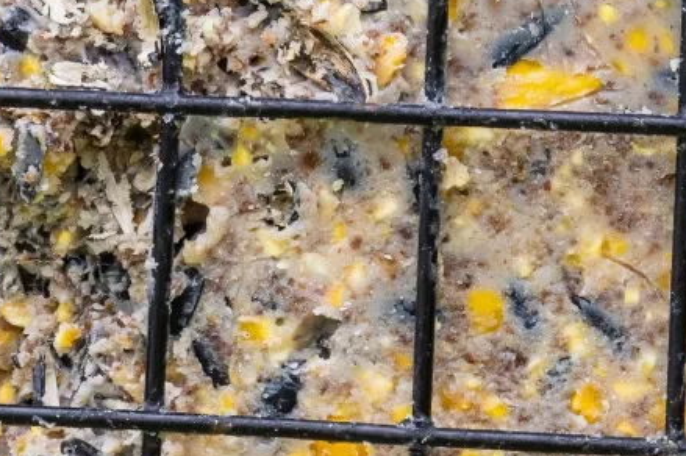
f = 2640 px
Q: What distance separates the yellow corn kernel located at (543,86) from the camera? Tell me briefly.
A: Looks like 278 millimeters.
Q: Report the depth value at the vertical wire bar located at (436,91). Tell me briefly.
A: Depth: 272 millimeters.
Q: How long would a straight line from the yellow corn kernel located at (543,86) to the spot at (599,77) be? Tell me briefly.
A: That's roughly 6 millimeters.
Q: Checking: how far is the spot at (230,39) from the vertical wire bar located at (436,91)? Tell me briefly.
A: 23 millimeters or so.
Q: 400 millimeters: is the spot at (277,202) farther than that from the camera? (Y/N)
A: N
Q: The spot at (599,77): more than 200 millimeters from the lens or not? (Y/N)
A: Y
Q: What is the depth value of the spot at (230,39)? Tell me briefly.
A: Maybe 280 millimeters.
